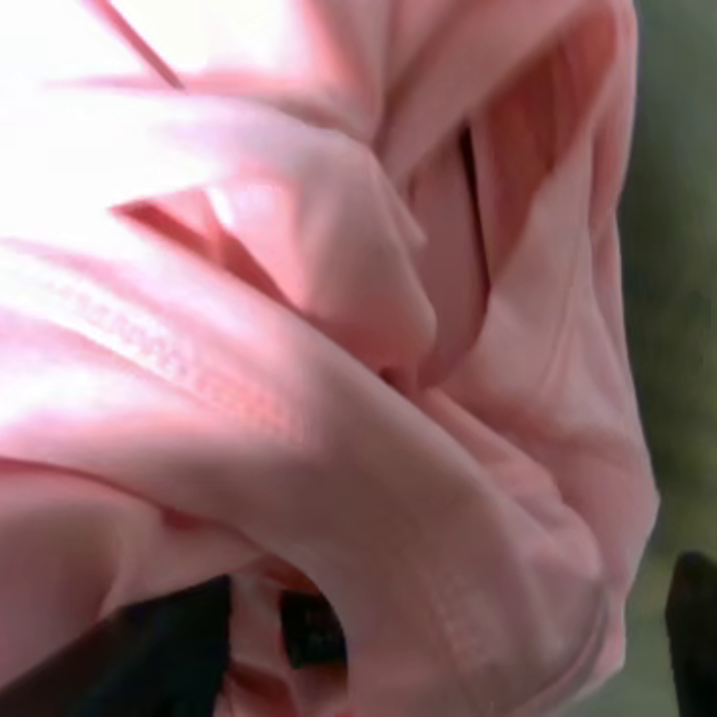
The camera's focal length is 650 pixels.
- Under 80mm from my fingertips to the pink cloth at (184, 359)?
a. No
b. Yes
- b
